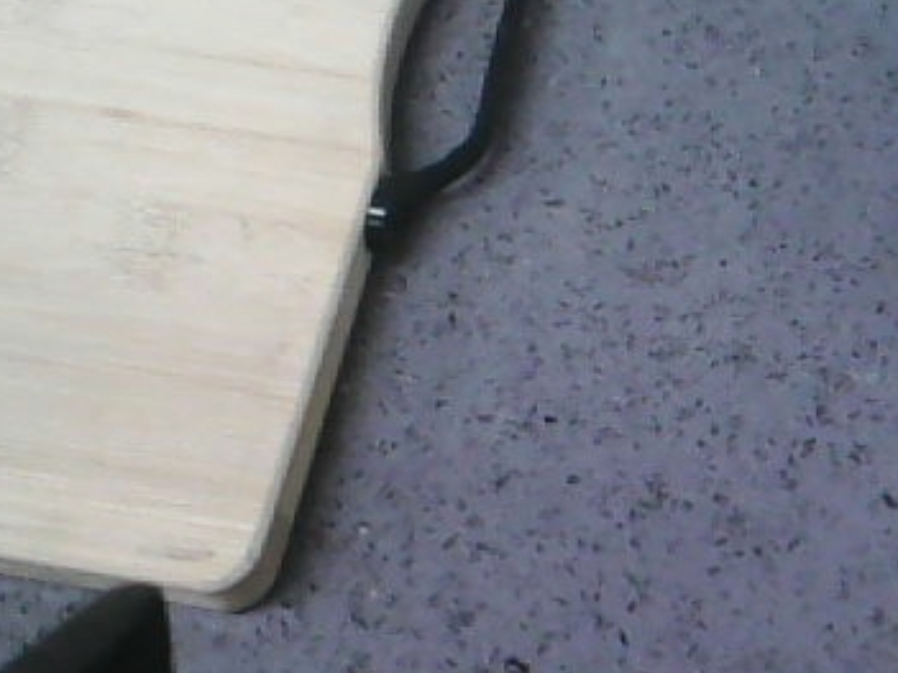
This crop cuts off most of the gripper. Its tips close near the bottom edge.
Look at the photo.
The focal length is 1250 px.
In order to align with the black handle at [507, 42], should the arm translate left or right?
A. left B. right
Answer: A.
